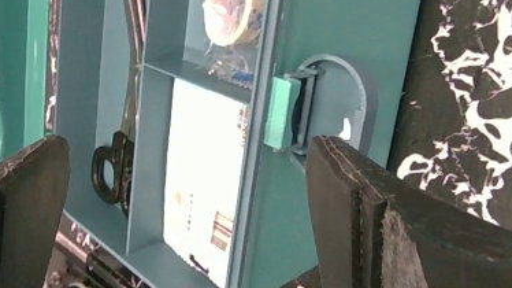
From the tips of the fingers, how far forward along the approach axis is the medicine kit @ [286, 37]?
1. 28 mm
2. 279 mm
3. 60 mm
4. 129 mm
3.
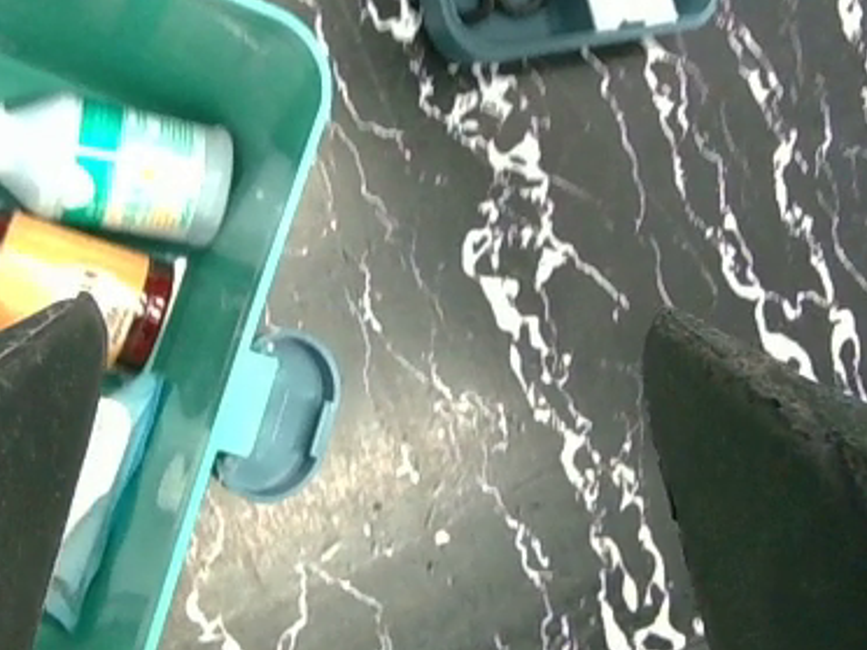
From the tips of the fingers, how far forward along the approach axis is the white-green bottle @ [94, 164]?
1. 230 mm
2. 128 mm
2.
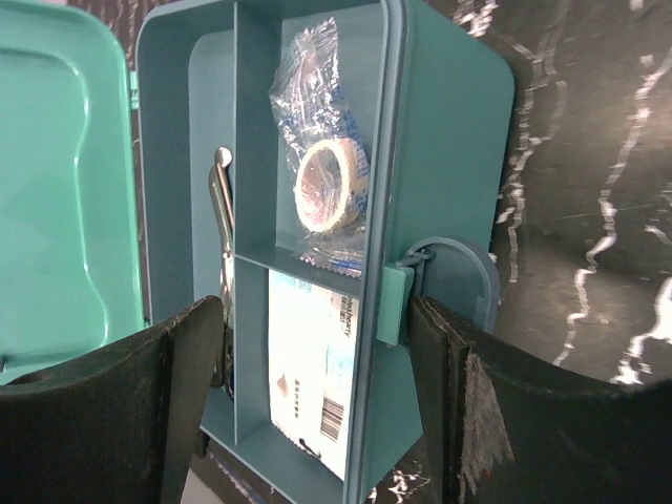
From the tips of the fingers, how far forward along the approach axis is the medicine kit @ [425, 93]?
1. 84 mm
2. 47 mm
2.
